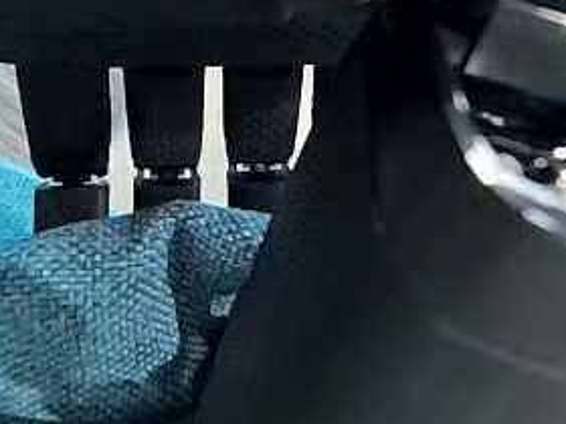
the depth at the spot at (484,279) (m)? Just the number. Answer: 0.066
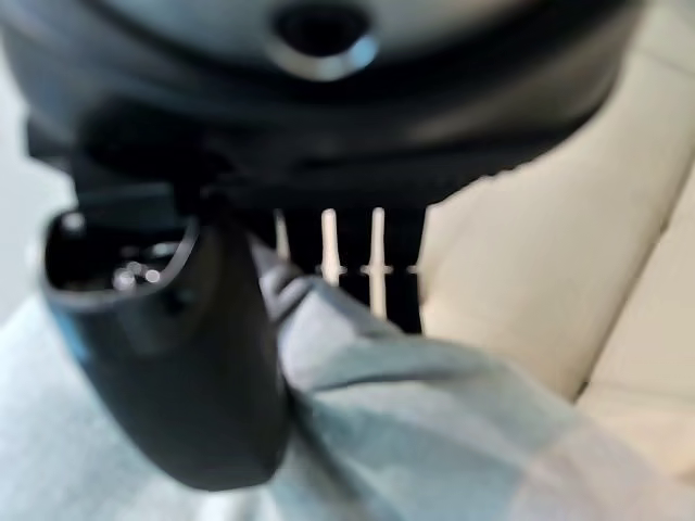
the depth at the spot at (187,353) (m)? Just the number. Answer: 0.066
